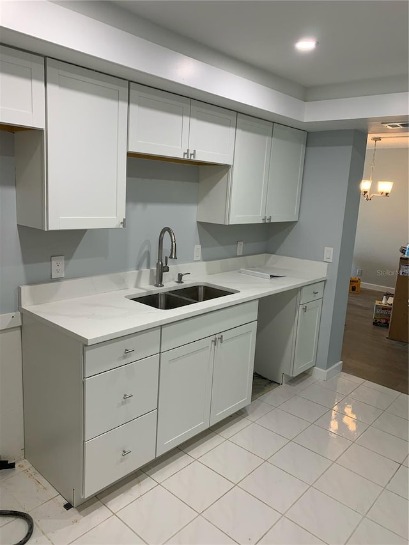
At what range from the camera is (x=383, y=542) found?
198cm

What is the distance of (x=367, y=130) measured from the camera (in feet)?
10.9

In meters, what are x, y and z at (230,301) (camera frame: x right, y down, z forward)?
(0.16, 0.17, 2.56)

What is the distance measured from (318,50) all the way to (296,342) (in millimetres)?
2091

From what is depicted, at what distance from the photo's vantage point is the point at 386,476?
245 centimetres

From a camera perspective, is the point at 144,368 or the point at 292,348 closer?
the point at 144,368

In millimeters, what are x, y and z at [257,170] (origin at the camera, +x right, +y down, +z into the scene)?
(391, -745, 3107)

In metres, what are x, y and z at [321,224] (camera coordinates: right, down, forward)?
(0.97, -0.40, 3.53)

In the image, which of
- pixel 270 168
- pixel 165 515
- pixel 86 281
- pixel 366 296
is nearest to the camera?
pixel 165 515

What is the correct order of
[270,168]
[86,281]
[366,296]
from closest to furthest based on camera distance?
[86,281] < [270,168] < [366,296]

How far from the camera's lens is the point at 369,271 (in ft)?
23.8

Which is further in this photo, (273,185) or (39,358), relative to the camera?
(273,185)

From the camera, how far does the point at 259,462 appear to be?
8.18ft

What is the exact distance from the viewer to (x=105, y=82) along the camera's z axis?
6.73 ft

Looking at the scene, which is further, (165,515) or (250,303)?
(250,303)

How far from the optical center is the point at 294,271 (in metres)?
3.69

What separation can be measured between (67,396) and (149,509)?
695 mm

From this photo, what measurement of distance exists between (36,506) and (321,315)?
251 cm

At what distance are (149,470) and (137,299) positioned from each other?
3.20 feet

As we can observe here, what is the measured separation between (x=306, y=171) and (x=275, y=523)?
2.61 m

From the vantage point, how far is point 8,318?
2170 mm

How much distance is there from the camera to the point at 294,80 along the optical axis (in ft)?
9.39

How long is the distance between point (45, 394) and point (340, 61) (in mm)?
2416
